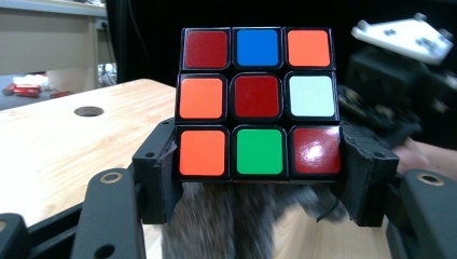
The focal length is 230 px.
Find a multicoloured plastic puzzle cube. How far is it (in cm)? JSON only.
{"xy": [258, 116], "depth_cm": 9.0}
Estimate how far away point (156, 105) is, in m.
0.52
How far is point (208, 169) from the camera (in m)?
0.09
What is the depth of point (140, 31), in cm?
138.9
